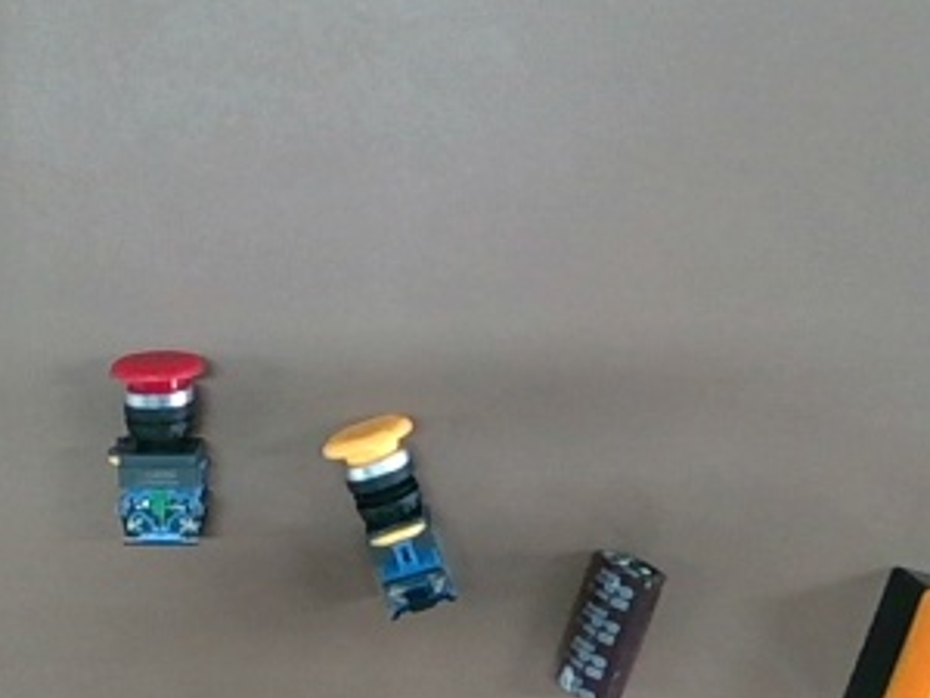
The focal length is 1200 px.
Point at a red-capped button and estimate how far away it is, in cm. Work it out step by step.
Location: (144, 370)
Endpoints: (110, 372), (206, 372)
Size in pixels = 206 - 110 = 96 px
Actual size ≈ 3.9 cm
Depth = focal length · actual size / size in pixels = 1200 · 3.9 / 96 = 48.8 cm
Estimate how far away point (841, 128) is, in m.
0.498
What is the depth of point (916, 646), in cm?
50.3
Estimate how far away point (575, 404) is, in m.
0.520
